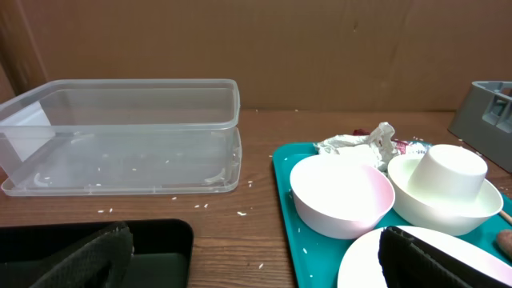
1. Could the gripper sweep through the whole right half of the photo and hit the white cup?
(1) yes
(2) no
1
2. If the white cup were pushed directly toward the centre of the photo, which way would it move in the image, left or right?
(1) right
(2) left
2
